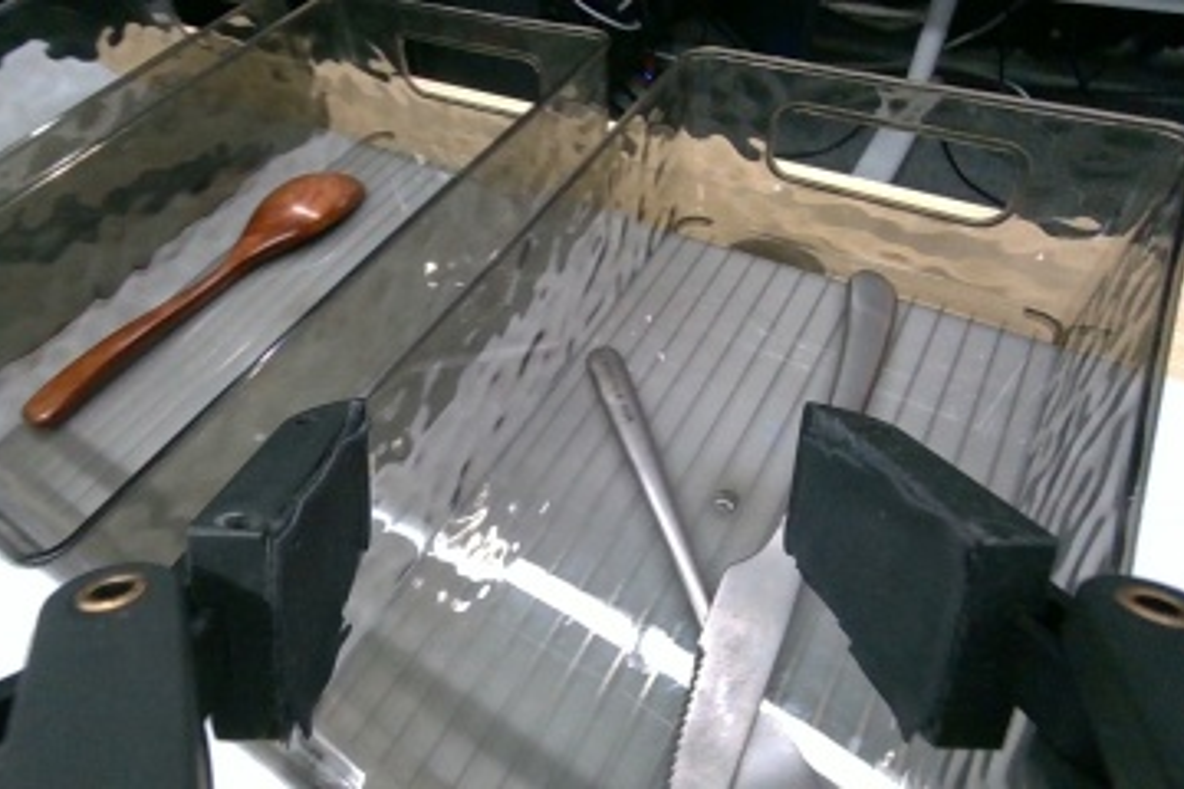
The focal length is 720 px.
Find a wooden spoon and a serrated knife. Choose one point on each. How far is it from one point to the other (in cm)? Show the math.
Wooden spoon: pixel (198, 297), depth ≈ 31.9 cm
Serrated knife: pixel (725, 655), depth ≈ 19.8 cm
Gap in the image plane ≈ 23.0 cm
Depth gap = 31.9 - 19.8 = 12.1 cm
Straight-line distance = √(gap in the image plane² + depth gap²) = √(23.0² + 12.1²) = 26.0 cm
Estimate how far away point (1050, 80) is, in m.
1.379
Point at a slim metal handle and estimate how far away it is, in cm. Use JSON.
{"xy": [646, 471], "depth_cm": 23.3}
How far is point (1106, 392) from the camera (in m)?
0.176
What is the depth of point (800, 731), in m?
0.184
